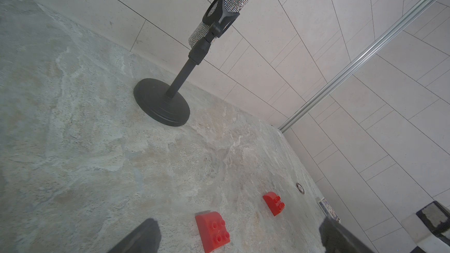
The small red lego brick located at [211, 224] is approximately 3cm in width.
